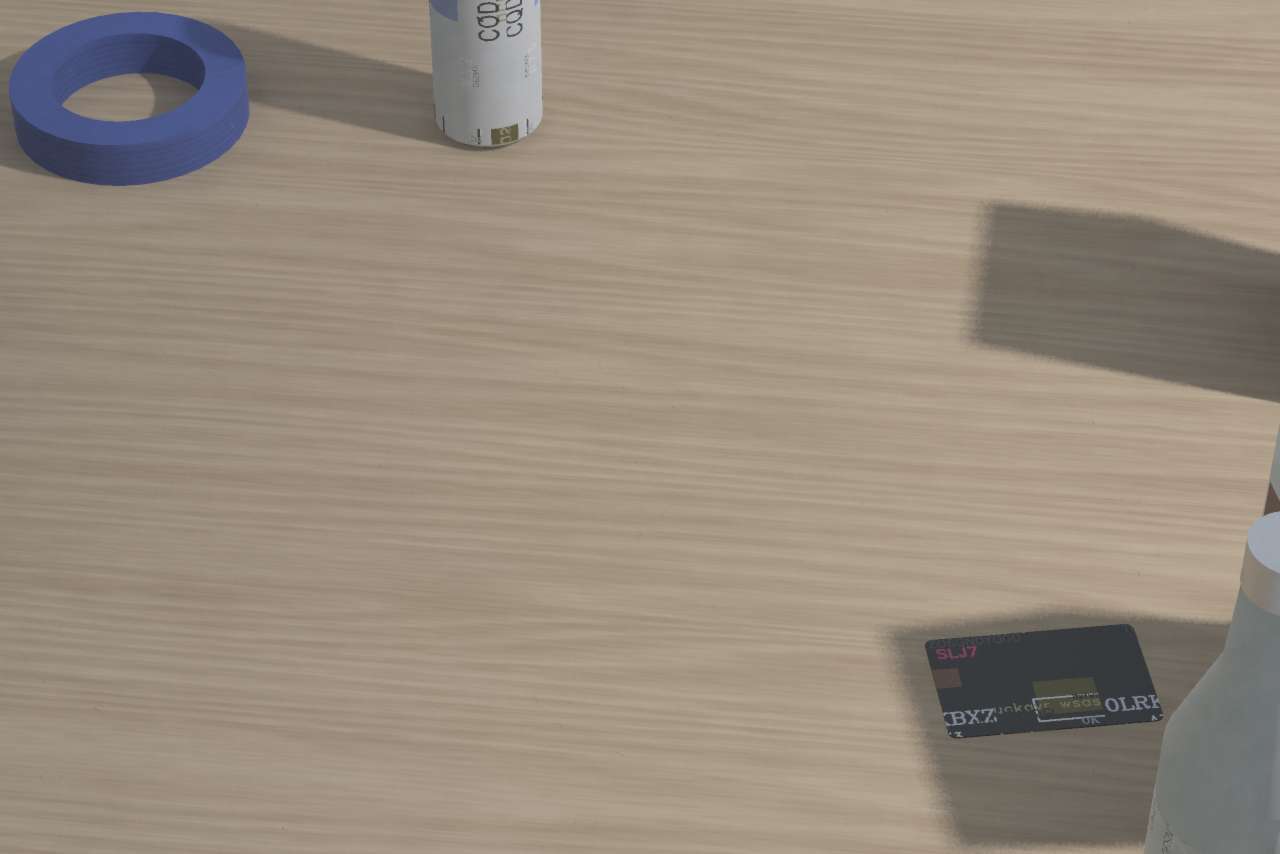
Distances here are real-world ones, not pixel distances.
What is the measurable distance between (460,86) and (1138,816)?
513 millimetres

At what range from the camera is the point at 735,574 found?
1.253 metres

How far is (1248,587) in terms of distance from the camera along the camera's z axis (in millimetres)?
934

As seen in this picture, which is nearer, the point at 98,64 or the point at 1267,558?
the point at 1267,558

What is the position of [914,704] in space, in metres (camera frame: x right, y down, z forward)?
(0.108, 0.110, 1.197)

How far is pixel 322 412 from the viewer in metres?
1.330

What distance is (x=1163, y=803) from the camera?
0.997m

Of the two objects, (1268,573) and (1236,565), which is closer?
(1268,573)

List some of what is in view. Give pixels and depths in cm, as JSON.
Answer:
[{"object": "card", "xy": [1042, 681], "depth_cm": 120.6}]

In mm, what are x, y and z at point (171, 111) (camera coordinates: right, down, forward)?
(-226, -152, 1460)

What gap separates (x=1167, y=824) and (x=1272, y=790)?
46mm

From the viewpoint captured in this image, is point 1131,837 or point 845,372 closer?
point 1131,837

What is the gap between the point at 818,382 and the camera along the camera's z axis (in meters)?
1.346

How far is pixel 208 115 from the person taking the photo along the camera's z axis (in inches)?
57.40

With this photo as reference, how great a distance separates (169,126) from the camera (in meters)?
1.451

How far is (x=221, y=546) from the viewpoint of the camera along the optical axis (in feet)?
4.149

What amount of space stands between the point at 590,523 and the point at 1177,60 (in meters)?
0.455

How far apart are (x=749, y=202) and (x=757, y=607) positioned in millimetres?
276
